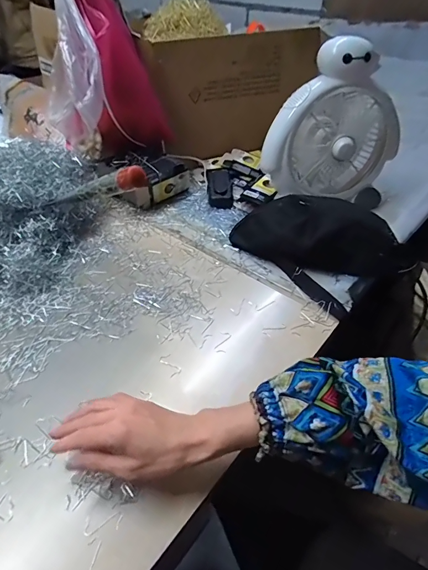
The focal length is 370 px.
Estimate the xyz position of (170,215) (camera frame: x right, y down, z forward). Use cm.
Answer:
(-8.4, -13.6, 72.0)

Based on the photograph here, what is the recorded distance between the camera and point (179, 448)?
34.0 cm

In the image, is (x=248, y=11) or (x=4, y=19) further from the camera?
(x=4, y=19)

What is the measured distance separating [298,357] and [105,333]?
0.879ft

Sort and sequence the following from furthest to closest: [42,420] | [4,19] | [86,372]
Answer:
[4,19] → [86,372] → [42,420]

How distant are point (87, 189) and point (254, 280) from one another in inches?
11.10

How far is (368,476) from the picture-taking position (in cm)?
36.4

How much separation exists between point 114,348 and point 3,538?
0.227 metres

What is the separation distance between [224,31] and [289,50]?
41.7cm

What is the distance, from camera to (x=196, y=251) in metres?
0.642

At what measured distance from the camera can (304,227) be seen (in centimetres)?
56.8

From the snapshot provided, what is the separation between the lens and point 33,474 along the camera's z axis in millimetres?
392

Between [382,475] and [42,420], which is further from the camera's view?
[42,420]

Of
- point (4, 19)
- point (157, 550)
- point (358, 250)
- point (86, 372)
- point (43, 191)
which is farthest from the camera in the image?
point (4, 19)

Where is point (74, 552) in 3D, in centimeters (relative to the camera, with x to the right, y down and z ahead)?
(-13.0, 24.9, 34.5)

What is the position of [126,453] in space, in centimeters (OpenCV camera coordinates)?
(-7.9, 15.2, 33.5)

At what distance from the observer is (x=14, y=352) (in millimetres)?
503

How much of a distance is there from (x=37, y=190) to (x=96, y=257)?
0.453 ft

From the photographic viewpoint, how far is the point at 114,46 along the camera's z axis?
2.032 feet

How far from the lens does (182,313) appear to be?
54.7 cm

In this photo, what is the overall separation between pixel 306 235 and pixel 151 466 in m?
0.385

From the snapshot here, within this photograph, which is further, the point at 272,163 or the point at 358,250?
the point at 272,163

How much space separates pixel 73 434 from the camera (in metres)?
0.353
